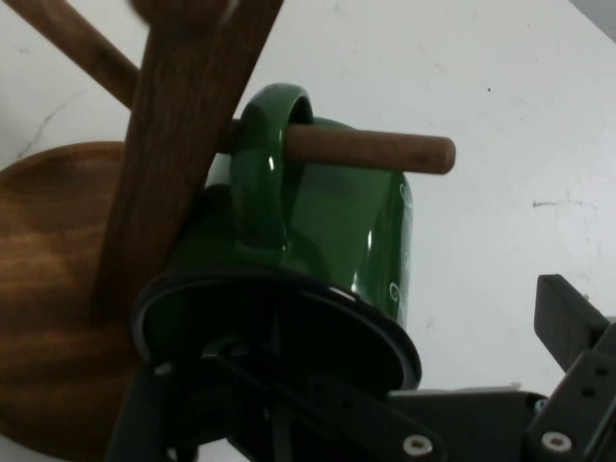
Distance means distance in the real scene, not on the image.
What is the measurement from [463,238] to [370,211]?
0.799 feet

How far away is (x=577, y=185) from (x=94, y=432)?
1.332 feet

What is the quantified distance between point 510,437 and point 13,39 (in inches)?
12.15

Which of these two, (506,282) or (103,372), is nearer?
(103,372)

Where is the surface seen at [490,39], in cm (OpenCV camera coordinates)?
(16.3, -17.1, 52.7)

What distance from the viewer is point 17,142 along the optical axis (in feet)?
0.912

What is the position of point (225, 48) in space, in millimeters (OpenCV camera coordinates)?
(-18, -40, 128)

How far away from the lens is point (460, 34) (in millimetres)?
511

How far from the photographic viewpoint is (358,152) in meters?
0.150

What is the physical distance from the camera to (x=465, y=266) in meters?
0.383

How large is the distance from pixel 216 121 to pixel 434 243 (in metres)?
0.260

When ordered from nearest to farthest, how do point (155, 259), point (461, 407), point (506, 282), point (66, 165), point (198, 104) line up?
1. point (461, 407)
2. point (198, 104)
3. point (155, 259)
4. point (66, 165)
5. point (506, 282)

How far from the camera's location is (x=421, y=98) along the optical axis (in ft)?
1.460

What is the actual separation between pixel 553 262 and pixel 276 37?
25.4 centimetres

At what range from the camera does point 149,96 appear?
14.1 centimetres

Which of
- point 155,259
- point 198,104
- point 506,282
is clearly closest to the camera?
point 198,104

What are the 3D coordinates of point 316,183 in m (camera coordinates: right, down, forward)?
(0.002, -0.013, 0.164)

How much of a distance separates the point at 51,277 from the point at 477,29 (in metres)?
0.434

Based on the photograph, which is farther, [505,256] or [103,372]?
[505,256]

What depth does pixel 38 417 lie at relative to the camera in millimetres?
220

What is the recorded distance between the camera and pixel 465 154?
1.430 feet

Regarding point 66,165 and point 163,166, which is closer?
point 163,166

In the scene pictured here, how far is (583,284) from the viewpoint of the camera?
0.421m
